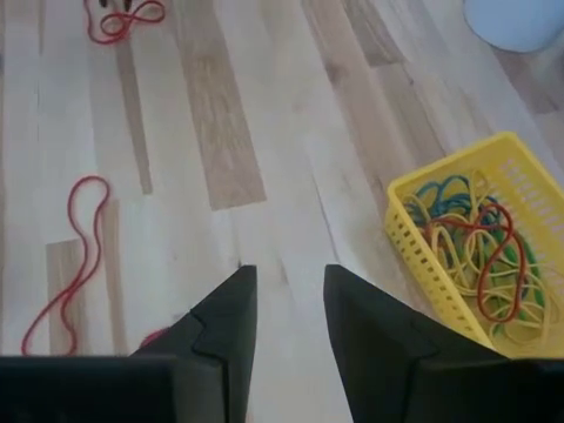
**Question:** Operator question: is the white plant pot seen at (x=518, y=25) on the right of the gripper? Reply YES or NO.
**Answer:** YES

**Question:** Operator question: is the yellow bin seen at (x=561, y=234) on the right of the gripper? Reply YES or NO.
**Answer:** YES

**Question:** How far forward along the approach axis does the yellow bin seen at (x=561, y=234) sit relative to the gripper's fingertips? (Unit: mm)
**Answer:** 153 millimetres

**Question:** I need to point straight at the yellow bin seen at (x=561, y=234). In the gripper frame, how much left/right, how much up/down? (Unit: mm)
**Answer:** 207 millimetres to the right, 52 millimetres down

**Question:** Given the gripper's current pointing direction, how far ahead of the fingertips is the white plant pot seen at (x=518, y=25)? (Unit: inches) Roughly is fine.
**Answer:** 12 inches

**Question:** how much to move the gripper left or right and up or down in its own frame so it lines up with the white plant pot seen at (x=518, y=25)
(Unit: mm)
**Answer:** 238 millimetres to the right, 98 millimetres up

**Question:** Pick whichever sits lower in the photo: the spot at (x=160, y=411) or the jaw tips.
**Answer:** the spot at (x=160, y=411)

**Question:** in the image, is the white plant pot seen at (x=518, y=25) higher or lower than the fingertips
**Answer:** higher

